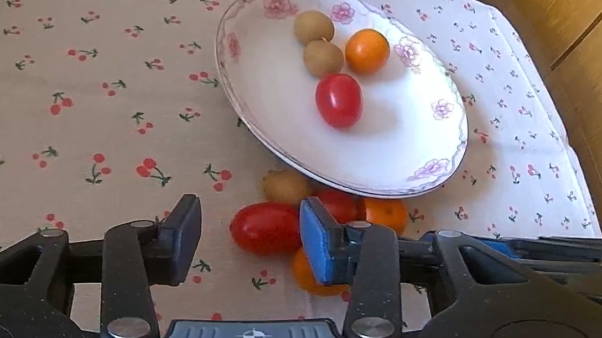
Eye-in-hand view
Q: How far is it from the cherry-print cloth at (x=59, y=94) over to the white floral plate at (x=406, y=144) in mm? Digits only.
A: 229
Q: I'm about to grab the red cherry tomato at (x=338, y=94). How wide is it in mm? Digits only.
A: 29
